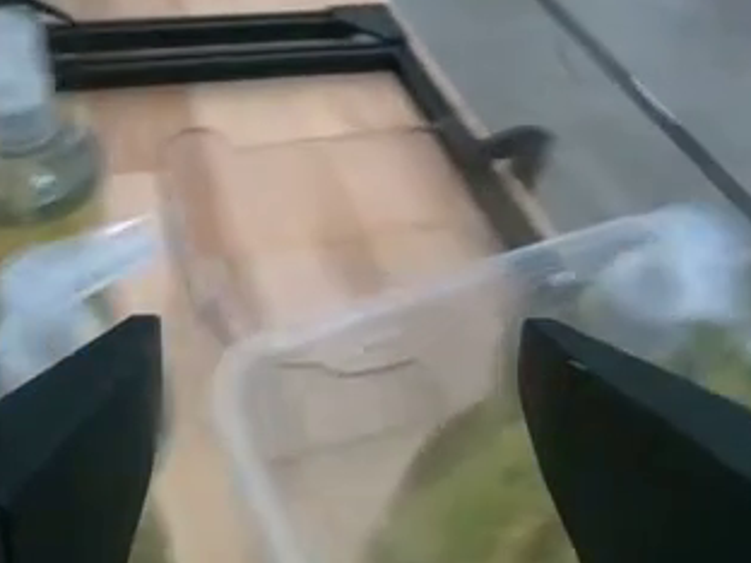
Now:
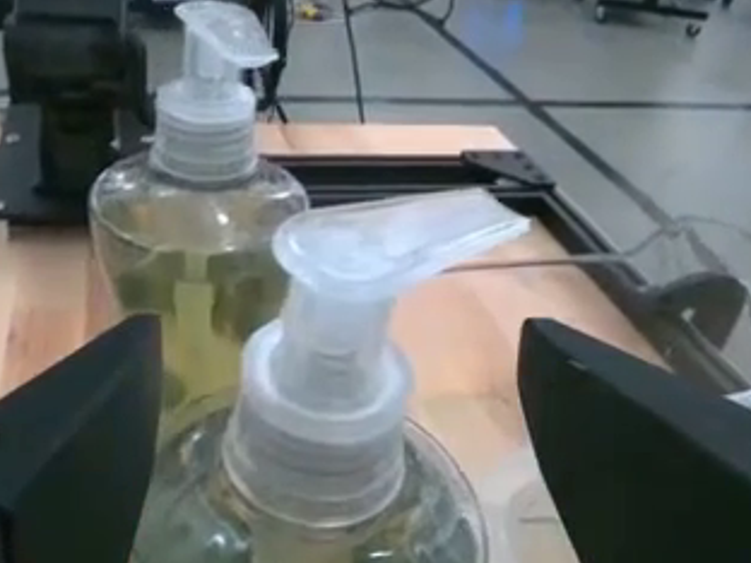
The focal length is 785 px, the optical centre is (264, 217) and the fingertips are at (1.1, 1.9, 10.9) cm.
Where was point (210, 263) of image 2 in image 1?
[38, 212]
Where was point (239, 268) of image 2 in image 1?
[64, 211]
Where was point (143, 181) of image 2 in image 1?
out of view
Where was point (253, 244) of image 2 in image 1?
[65, 196]
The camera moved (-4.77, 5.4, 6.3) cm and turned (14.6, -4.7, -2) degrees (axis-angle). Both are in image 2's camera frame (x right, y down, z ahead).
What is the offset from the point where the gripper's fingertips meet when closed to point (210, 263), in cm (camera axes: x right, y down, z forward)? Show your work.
Match in image 1: (38, 212)
Lens distortion: small
Without the rotation = (38, 212) rotated by (-14.6, 4.7, 2) degrees = (98, 407)
Shift in y = 407 − 263 = 144 px
Pixels from centre = 407 − 217 = 190 px
Depth = (focal length × move down − pixels from centre × move ahead) / shift = (785 × 5.4 − 190 × 6.3) / 144 = (4239 − 1197) / 144 = 3042 / 144 = 21.1 cm
Right of the camera = (x − centre x) × depth / focal length = (210 − 264) × 21.1 / 785 = -1.5 cm
Down from the camera = (y − centre y) × depth / focal length = (263 − 217) × 21.1 / 785 = 1.2 cm
From the fingertips = (right, down, depth) − fingertips = (-1.5, 1.2, 21.1) − (1.1, 1.9, 10.9) = (-2.6, -0.7, 10.2) cm
If I closed now, would that point be between the fingertips? no
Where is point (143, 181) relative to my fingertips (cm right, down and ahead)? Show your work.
Match in image 1: out of view, so can't triangulate
Depth ≈ 21.7 cm
Right of the camera = (x − centre x) × depth / focal length = (143 − 264) × 21.7 / 785 = -3.3 cm
Down from the camera = (y − centre y) × depth / focal length = (181 − 217) × 21.7 / 785 = -1.0 cm
From the fingertips = (right, down, depth) − fingertips = (-3.3, -1.0, 21.7) − (1.1, 1.9, 10.9) = (-4.4, -2.9, 10.8) cm
If I closed now, would that point be between the fingertips? no
